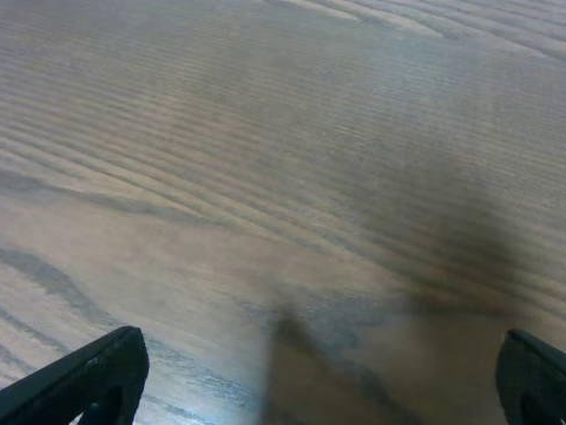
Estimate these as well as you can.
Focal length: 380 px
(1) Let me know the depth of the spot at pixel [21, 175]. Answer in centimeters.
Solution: The spot at pixel [21, 175] sits 23.8 cm from the camera.
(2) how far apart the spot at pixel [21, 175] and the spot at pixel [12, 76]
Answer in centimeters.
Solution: The 3D distance between the spot at pixel [21, 175] and the spot at pixel [12, 76] comes to 8.9 cm.
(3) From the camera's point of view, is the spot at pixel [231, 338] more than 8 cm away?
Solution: yep
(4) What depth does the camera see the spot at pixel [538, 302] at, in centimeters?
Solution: The distance between the lens and the spot at pixel [538, 302] is 16.9 cm.
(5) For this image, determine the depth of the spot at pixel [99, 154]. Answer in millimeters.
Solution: Along the camera's viewing axis, the spot at pixel [99, 154] is 239 mm out.
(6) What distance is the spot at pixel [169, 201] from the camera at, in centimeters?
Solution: The distance between the lens and the spot at pixel [169, 201] is 21.8 cm.
